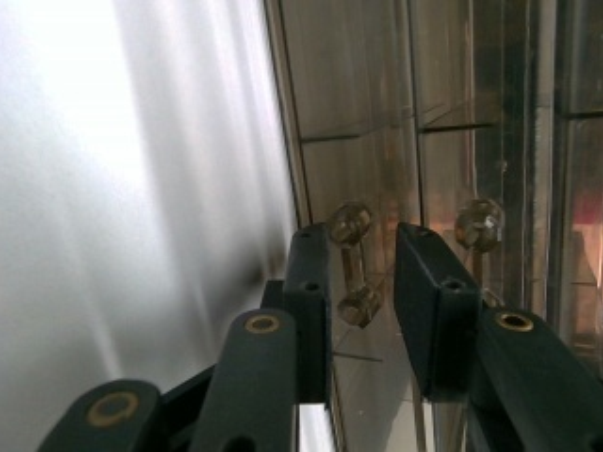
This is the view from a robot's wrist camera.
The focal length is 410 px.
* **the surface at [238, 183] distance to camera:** 0.103 m
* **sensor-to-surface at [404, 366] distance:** 0.116 m
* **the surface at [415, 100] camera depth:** 0.102 m
